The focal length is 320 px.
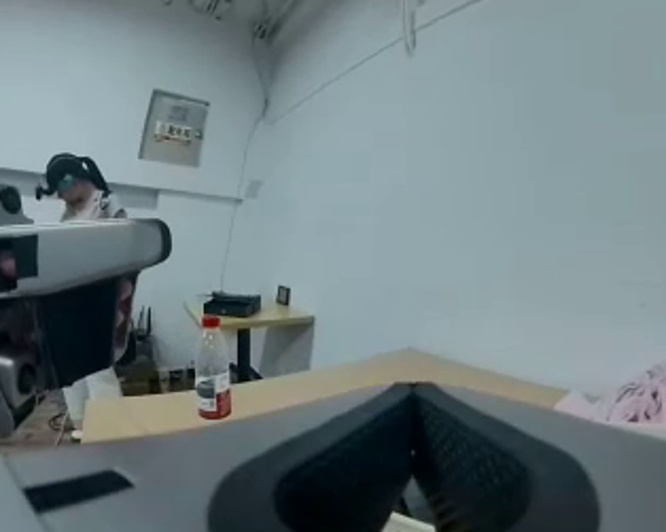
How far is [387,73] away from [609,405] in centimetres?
155.6

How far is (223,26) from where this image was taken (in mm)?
2313

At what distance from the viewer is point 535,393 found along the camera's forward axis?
0.74 meters

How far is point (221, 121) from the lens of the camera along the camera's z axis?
2461 millimetres

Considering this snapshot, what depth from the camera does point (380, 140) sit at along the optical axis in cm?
139.3

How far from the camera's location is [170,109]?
225.7cm

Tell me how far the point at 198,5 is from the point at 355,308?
264.7 cm

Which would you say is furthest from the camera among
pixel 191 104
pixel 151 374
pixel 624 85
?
pixel 191 104

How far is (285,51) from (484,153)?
223.8cm

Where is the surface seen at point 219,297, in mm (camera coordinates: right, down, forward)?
(-626, 180, 1806)

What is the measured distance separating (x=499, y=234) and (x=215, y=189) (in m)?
2.24

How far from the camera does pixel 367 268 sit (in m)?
1.46

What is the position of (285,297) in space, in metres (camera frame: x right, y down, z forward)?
(-0.309, 0.206, 2.130)

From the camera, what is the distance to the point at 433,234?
1138mm

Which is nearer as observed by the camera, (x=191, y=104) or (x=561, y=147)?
(x=561, y=147)

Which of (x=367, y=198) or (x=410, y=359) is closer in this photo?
(x=410, y=359)

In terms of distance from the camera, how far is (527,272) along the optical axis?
33.07 inches

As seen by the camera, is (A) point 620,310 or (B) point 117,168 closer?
(A) point 620,310

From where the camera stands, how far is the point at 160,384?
2.42 metres

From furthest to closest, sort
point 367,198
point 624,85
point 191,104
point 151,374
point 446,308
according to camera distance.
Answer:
point 191,104
point 151,374
point 367,198
point 446,308
point 624,85

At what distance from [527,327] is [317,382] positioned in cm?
63.0

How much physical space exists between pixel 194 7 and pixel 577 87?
2.89 meters

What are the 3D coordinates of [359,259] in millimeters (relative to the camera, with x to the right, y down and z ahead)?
(121, -28, 1506)
